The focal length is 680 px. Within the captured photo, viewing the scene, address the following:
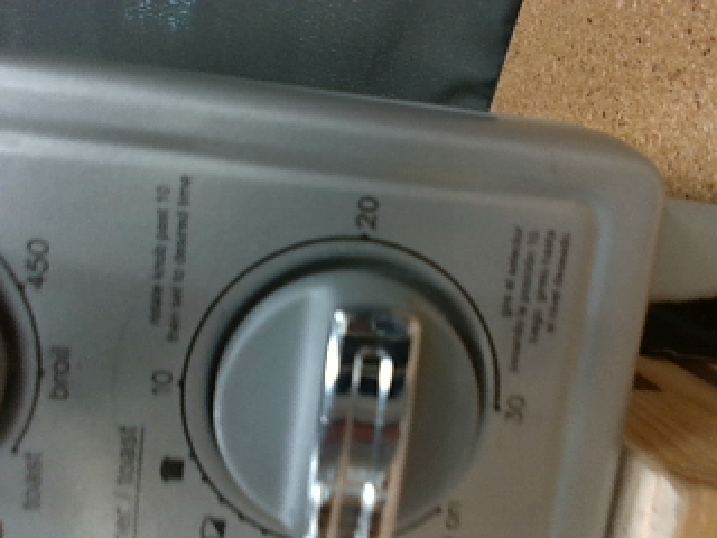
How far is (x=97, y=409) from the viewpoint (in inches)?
3.55

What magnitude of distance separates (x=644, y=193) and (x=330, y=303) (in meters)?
0.047

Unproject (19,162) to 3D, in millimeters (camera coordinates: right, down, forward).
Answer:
(-43, -13, 84)

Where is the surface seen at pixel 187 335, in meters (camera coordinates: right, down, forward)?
(-0.024, 0.009, 0.090)

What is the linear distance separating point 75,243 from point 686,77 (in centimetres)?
18.4

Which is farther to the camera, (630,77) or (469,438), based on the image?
(630,77)

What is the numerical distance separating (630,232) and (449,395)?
0.114ft

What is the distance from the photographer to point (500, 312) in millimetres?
94

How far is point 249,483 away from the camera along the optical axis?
89 mm

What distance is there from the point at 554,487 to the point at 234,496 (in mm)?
46

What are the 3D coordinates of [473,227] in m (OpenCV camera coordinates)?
(0.014, -0.005, 0.092)

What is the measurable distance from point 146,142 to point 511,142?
0.047m

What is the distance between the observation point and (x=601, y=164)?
0.095 meters

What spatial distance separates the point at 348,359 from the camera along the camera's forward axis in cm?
8.1

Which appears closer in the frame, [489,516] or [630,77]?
[489,516]

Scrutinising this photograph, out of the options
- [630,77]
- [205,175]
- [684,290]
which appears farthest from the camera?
[630,77]

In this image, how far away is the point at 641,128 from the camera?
0.733ft

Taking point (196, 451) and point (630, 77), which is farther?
point (630, 77)

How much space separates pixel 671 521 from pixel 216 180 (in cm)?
8.0

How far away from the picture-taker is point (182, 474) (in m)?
0.093

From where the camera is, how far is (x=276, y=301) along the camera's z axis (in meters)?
0.088

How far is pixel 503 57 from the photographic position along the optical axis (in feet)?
1.124

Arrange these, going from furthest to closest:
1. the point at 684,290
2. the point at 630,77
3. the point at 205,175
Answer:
the point at 630,77 → the point at 684,290 → the point at 205,175
